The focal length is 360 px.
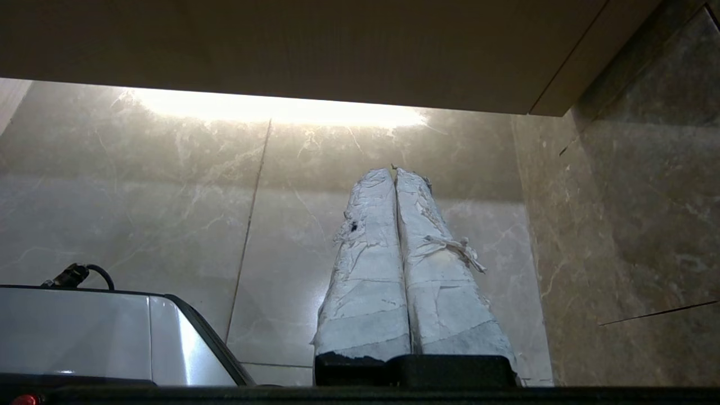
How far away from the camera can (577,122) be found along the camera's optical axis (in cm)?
59.2

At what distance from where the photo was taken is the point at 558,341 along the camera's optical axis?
0.616 meters

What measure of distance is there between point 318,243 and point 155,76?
39.7 centimetres

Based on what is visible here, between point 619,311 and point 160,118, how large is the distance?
933 mm

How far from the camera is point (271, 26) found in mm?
481

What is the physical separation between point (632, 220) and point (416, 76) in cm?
35.6

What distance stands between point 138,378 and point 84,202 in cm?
47.2

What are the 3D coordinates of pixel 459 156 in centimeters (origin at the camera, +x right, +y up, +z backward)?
(21.6, 10.8, -81.0)

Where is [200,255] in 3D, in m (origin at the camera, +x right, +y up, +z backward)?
(-0.306, -0.095, -0.676)

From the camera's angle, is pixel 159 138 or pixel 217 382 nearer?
pixel 217 382

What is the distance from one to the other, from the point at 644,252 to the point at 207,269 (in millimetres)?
682

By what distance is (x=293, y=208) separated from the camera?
0.733 meters

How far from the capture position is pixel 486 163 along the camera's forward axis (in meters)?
0.803

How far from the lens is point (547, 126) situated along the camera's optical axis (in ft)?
2.250

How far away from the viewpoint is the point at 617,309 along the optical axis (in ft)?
1.616

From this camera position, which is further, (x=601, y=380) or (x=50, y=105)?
(x=50, y=105)

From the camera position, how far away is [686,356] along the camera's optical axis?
0.390m

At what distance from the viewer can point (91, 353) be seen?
416mm

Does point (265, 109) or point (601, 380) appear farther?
point (265, 109)

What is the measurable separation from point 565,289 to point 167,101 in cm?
90.8

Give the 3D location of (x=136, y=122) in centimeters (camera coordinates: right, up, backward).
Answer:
(-50.5, 18.3, -79.6)
